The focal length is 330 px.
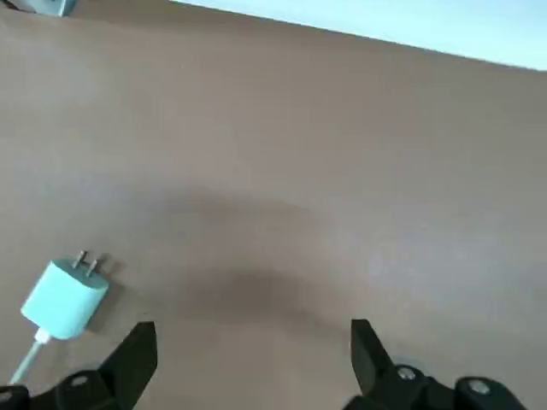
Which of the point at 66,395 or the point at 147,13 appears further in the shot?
the point at 147,13

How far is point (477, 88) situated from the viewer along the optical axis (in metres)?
0.25

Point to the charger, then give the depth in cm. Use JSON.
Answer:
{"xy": [64, 297], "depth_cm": 23.8}

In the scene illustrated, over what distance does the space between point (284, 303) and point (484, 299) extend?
14.4 cm

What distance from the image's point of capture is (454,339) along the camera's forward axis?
235 mm

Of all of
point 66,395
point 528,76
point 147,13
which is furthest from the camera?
point 147,13

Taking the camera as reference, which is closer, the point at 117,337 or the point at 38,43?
the point at 117,337

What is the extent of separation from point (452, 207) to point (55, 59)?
34.4 centimetres

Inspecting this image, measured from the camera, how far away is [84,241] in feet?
0.87

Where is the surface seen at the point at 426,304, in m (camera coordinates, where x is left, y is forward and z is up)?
(-0.110, 0.239, -0.071)

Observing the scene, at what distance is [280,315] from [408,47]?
22.9 centimetres

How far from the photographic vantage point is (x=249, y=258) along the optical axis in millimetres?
253

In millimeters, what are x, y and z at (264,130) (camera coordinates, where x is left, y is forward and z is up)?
(8, 260, 60)

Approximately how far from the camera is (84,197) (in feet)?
0.88

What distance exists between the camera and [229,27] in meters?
0.27

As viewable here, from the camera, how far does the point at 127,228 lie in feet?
0.86

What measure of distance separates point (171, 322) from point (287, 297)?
0.09 meters

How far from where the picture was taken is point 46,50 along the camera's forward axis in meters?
0.28
